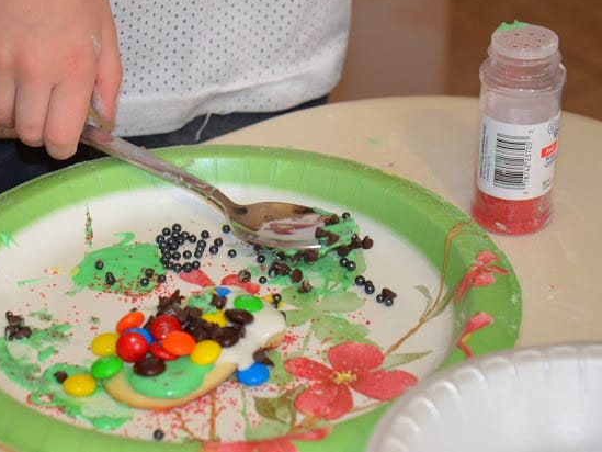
estimated 3D distance, the sprinkle bottle seen at (518, 128) to the white bottle label seen at (517, 158) (millimetres)	13
estimated depth of the spoon handle (millimetres)	766
Euclidean the metal spoon seen at (238, 216)–the spoon handle seen at (150, 164) (millimetres)	49
range to the sprinkle bottle (millimetres)	713
